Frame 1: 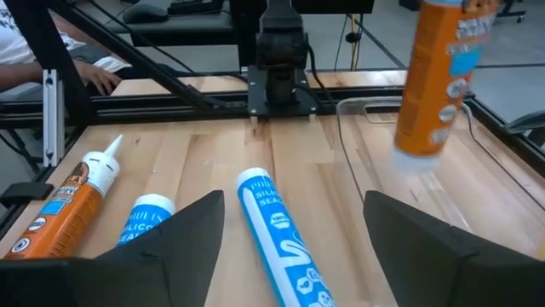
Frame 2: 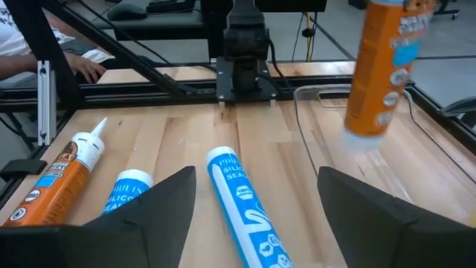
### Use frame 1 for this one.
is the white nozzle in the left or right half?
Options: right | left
left

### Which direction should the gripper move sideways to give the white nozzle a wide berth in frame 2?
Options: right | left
right

